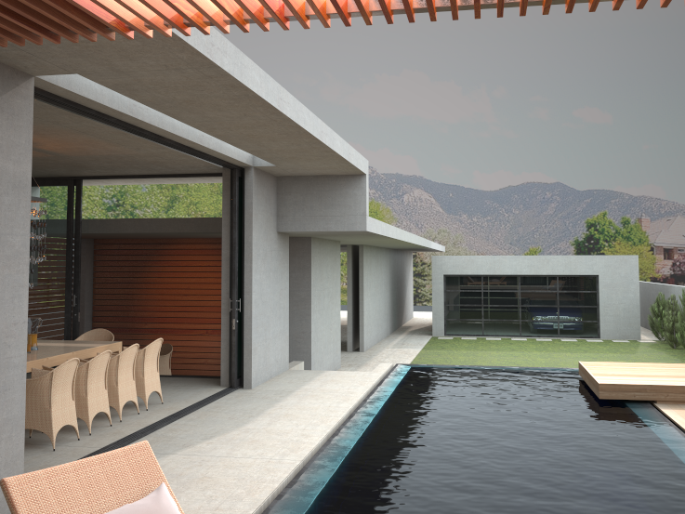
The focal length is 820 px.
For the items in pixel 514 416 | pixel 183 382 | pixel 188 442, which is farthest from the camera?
pixel 183 382

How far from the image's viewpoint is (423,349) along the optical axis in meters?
24.3

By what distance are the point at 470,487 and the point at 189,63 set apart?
13.4 ft

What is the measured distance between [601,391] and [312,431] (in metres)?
4.27

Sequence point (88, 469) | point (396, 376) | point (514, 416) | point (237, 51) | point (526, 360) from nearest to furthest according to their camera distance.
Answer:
point (88, 469), point (237, 51), point (514, 416), point (396, 376), point (526, 360)

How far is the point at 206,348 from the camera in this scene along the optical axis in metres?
16.9

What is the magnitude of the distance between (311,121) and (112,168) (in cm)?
453

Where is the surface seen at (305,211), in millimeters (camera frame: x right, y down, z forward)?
(-613, -752, 13457)

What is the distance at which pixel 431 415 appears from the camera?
10.2m

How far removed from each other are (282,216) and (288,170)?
1074mm

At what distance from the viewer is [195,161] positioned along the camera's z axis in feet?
37.7

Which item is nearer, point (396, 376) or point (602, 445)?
point (602, 445)

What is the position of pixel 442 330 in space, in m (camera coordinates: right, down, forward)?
(3.45, 2.51, 28.72)

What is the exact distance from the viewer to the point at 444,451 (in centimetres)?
825

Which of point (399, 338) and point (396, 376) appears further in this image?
point (399, 338)

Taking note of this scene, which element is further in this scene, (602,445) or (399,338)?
(399,338)

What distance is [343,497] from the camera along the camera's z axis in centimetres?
662

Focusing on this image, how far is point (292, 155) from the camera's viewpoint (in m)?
10.9

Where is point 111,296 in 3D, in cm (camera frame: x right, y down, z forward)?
(-487, 84, 1729)

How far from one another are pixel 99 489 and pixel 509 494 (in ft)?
14.7

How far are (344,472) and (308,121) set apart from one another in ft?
12.2

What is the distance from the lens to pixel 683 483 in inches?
281

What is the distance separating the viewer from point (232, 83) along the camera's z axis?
255 inches
